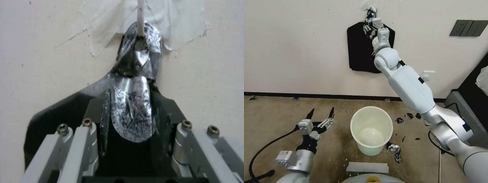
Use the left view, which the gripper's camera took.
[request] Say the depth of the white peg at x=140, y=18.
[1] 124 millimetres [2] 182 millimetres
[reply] 1
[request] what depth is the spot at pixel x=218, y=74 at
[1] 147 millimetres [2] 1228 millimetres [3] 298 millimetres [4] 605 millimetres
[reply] 1
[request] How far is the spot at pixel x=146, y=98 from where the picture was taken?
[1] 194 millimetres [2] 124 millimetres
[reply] 2
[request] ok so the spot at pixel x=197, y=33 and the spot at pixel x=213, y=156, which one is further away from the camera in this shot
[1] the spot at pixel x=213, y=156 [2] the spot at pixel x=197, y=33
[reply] 2
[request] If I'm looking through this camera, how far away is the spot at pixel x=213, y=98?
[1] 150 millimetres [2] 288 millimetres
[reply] 1
